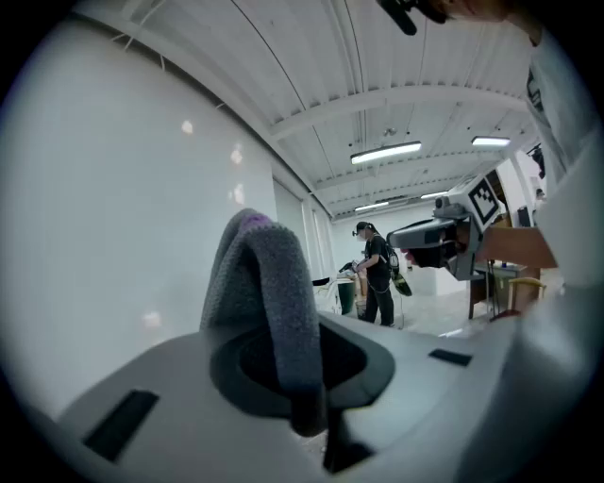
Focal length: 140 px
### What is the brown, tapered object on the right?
A lampshade

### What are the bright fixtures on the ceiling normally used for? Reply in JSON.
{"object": "ceiling lights", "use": "lighting the room"}

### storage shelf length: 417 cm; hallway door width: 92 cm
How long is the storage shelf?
The storage shelf is 417 cm long.

### Taking pixel 201,174 as the reference, how far behind it is pixel 227,153 in depth? [cm] Round it. Number only.
25

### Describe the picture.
A fisheye view from a gripper shows a white room with a fuzzy grey object close to the camera, a person in dark clothes standing in the background, and a brown lampshade on the right.

